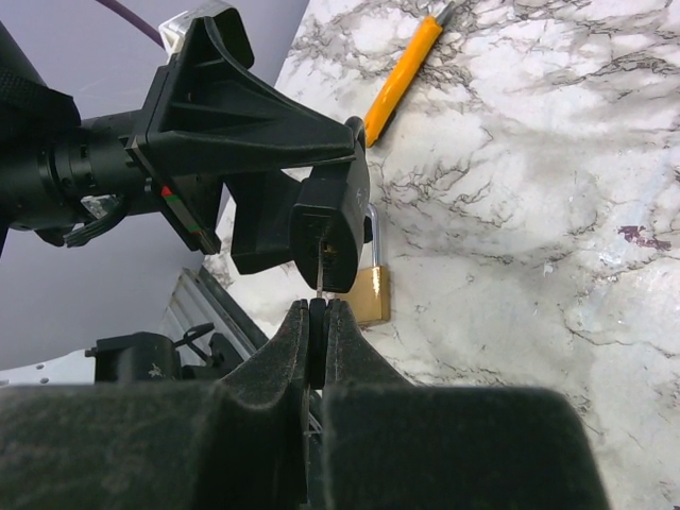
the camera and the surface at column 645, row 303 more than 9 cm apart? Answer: Yep
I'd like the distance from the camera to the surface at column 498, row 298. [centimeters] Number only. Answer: 27.0
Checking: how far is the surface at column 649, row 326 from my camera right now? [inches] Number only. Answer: 8.1
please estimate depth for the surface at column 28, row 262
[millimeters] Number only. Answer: 554
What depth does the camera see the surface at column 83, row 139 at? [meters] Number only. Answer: 0.213
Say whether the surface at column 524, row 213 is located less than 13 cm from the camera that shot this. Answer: Nope
